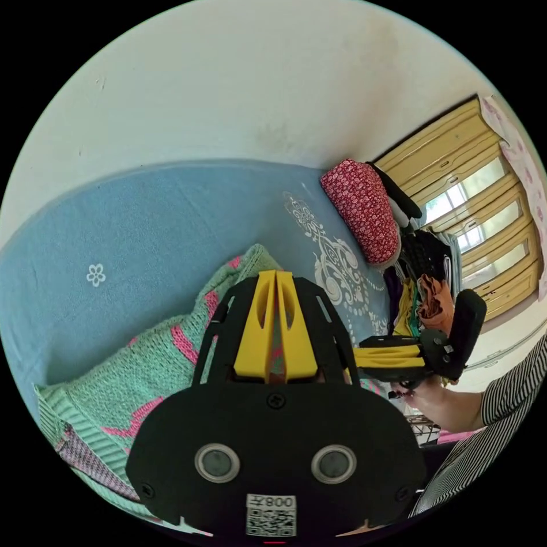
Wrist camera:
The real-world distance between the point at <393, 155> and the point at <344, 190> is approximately 40 in.
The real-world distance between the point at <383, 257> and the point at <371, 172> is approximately 14 in.
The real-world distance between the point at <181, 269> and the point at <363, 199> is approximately 21 in.
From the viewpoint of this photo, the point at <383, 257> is 18 in away.
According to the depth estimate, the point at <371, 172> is 19 in from the camera.
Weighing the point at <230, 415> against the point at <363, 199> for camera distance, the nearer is the point at <230, 415>.
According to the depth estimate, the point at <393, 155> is 33 in from the camera.
